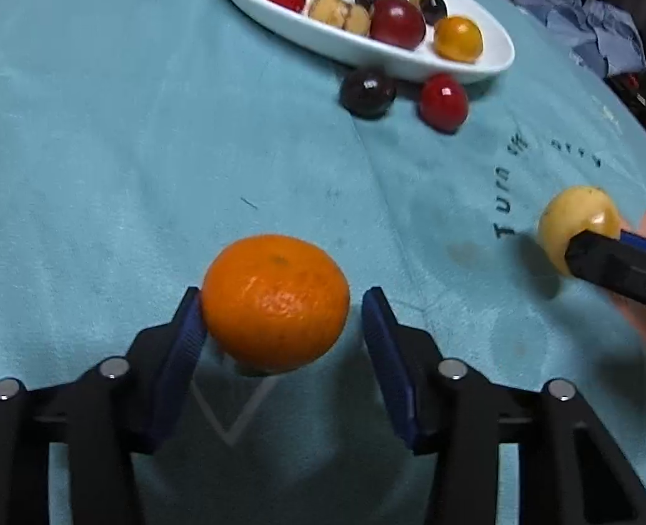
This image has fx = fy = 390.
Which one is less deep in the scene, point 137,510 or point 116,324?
point 137,510
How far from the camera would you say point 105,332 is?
about 11.0 centimeters
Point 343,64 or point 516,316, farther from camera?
point 343,64
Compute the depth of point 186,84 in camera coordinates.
about 17.6 centimeters
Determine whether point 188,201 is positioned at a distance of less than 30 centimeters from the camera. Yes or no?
yes
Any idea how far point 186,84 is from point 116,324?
about 13.1 centimeters
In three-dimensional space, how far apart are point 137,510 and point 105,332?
about 7.6 centimeters
